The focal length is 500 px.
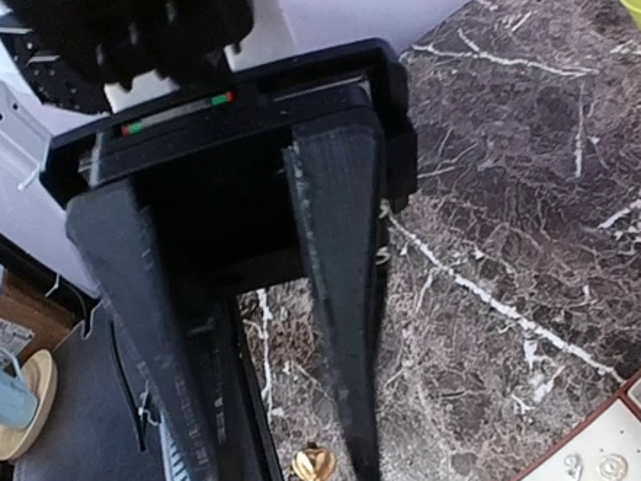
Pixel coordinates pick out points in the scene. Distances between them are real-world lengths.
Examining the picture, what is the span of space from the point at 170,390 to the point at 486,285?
29.5cm

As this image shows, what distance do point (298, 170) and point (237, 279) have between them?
60 mm

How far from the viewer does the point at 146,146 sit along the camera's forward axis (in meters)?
0.112

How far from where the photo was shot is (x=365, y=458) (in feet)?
0.309

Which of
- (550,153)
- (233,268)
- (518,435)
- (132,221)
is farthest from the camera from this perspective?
(550,153)

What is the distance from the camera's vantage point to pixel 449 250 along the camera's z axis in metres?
0.390

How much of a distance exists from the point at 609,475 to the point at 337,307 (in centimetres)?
20.2

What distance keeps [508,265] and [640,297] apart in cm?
10.3

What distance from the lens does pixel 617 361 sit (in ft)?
0.837

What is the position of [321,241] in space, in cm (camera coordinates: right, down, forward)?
(0.0, 0.0, 10.1)

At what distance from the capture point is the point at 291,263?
15.5 centimetres

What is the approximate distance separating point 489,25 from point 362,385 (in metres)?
0.582

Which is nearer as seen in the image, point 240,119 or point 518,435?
point 240,119

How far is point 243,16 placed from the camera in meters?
0.082

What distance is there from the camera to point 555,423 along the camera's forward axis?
10.11 inches

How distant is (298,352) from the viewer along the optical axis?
16.62 inches

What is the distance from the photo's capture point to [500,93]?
1.533ft

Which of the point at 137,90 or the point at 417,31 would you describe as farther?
the point at 417,31

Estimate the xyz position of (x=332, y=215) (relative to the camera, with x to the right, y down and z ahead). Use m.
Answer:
(0.002, -0.005, 0.102)

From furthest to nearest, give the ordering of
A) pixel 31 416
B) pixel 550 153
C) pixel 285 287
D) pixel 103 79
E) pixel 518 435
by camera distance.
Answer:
1. pixel 31 416
2. pixel 285 287
3. pixel 550 153
4. pixel 518 435
5. pixel 103 79

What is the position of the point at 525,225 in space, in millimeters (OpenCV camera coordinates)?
(155, -12, 356)

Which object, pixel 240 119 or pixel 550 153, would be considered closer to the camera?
pixel 240 119

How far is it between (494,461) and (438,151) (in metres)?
0.299
